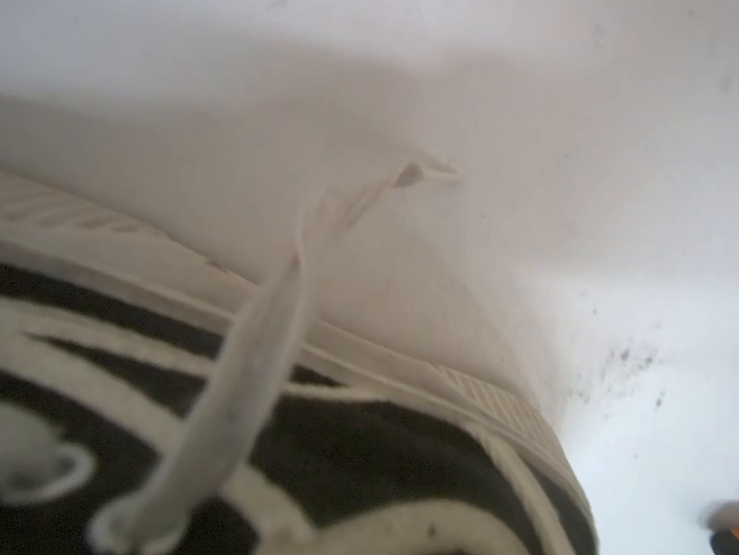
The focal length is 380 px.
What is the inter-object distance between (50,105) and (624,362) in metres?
0.206

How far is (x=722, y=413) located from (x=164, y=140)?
9.62 inches

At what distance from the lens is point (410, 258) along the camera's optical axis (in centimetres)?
12.7

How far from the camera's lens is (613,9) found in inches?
4.63

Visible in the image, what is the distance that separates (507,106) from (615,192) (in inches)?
2.03

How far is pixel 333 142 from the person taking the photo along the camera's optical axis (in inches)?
4.85

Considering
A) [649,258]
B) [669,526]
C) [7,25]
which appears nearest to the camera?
[7,25]

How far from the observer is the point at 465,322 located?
0.133 meters

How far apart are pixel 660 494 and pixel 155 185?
0.776ft

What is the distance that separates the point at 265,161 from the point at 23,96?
0.196ft

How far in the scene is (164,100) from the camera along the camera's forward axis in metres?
0.118

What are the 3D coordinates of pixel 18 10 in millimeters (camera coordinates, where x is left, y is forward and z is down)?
(87, 112, -62)

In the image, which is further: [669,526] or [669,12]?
[669,526]

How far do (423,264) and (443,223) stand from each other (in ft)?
0.048

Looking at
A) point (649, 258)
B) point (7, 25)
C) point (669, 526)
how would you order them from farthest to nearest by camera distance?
point (669, 526) → point (649, 258) → point (7, 25)

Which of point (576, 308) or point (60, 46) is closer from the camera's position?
point (60, 46)

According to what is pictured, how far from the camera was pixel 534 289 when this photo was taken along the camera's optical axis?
0.435 ft

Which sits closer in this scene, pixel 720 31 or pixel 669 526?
pixel 720 31

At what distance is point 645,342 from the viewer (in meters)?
0.141

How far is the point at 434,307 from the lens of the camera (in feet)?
0.431

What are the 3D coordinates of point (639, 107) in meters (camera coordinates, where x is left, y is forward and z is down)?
(-0.099, 0.124, -0.058)

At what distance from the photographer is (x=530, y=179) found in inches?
4.96

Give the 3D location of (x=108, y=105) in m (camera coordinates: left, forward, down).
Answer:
(0.070, 0.117, -0.044)
